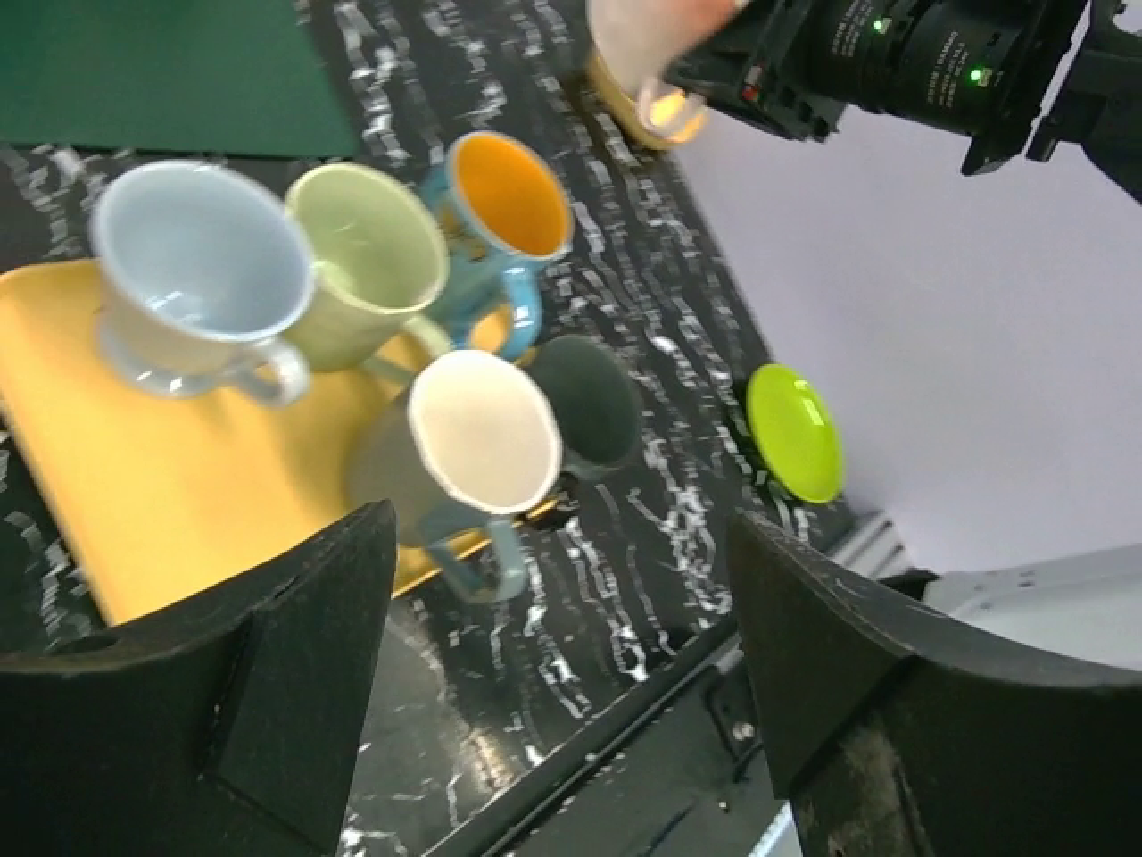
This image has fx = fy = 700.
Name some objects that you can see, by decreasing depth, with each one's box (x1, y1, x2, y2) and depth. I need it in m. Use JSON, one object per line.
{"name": "lime green plate", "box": [746, 364, 844, 503], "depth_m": 0.731}
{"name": "yellow bowl", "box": [587, 50, 707, 150], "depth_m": 0.724}
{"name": "dark green cup", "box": [525, 336, 642, 484], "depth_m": 0.465}
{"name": "dark green mat", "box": [0, 0, 359, 157], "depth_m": 0.450}
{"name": "light blue cup", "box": [419, 132, 573, 361], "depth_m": 0.446}
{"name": "light green mug", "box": [284, 164, 451, 380], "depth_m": 0.412}
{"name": "yellow tray", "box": [0, 261, 398, 625], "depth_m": 0.334}
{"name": "light blue cup", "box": [346, 350, 562, 603], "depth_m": 0.331}
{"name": "white and gray mug", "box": [91, 161, 314, 407], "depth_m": 0.328}

